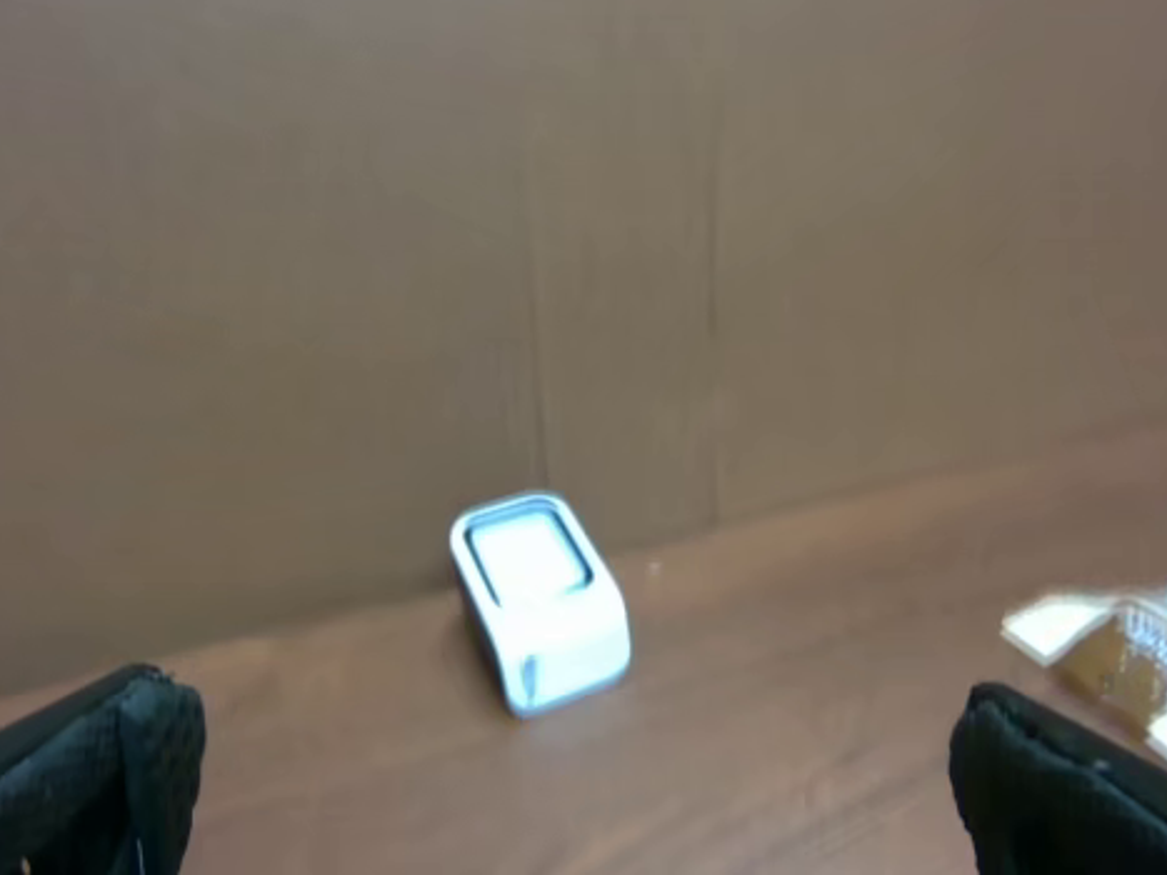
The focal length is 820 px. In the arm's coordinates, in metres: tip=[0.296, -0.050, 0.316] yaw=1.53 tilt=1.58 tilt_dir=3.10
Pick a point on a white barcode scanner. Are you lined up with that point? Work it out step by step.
White barcode scanner: at (546, 603)
Spot straight below the gripper: below the picture
Offset right in the picture: about -0.026 m
Offset up in the picture: about 0.353 m
Picture right, in the arm's axes = (cos(yaw), sin(yaw)) = (cos(1.53), sin(1.53)) = (0.041, 0.999)
Picture up, in the arm's axes = (-sin(yaw), cos(yaw)) = (-0.999, 0.041)
Move = offset right * picture right + offset up * picture up = -0.026 * (0.041, 0.999) + 0.353 * (-0.999, 0.041) = (-0.354, -0.012) m
Target = tip + move = (0.296, -0.050) + (-0.354, -0.012) = (-0.058, -0.062) m
Length of the move = sqrt((-0.354)^2 + (-0.012)^2) = 0.354 m
Lined up (within 0.02 m)? 0.354 >= 0.02, so no
